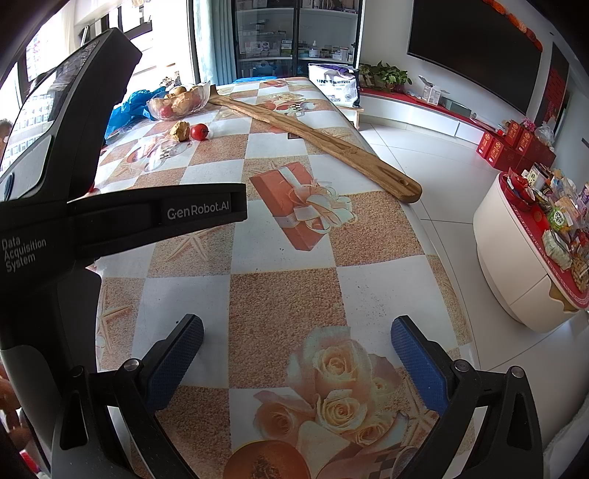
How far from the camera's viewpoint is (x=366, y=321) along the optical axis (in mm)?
114

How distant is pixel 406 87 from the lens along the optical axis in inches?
58.39

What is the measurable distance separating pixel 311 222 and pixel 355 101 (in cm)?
159.8

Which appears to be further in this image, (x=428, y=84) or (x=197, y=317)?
(x=428, y=84)

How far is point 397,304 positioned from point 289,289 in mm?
63

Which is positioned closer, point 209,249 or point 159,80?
point 209,249

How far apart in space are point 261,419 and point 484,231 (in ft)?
3.634

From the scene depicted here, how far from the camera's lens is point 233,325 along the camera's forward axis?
114 millimetres

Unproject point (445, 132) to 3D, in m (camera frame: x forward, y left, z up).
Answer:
(1.593, -1.401, 1.123)

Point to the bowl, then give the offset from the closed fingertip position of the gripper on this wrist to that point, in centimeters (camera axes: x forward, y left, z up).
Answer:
(156, 108), offset (14.8, 24.3, 28.3)

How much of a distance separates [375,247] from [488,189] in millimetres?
1821

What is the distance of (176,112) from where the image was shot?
293 millimetres

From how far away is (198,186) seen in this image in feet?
0.271

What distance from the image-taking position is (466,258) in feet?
2.699

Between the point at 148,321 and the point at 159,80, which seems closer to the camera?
the point at 148,321

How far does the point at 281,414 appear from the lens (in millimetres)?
86

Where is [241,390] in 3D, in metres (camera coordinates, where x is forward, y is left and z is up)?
(0.093, 0.027, -0.067)

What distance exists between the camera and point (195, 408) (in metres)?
0.084
